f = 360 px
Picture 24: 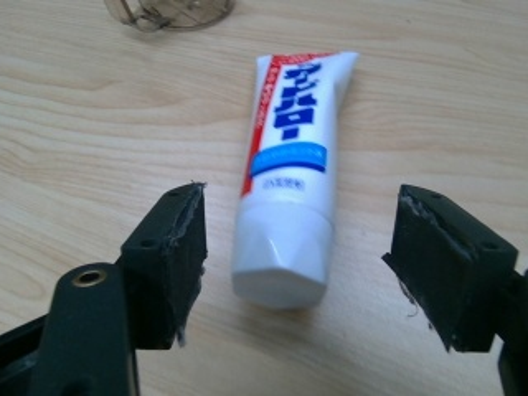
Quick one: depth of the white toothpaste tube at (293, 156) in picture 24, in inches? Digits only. 6
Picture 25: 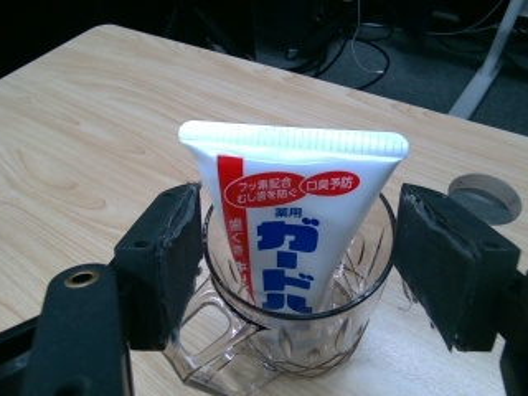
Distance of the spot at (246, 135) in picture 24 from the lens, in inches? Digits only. 8
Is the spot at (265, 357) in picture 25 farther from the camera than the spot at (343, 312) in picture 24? yep
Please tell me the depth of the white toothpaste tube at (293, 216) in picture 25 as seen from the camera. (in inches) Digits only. 4
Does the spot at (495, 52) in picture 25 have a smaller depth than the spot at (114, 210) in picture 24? nope
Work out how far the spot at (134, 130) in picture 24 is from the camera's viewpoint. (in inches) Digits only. 8
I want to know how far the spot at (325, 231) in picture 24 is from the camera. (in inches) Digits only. 5
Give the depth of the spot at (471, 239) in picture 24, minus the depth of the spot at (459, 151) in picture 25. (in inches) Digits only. -9
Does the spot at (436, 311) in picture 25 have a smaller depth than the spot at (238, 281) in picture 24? yep
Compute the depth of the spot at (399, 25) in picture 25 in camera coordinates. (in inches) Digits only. 64
